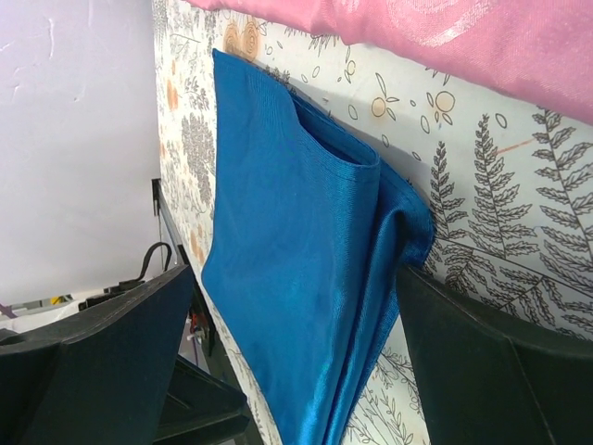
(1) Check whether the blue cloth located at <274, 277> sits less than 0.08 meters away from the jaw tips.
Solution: No.
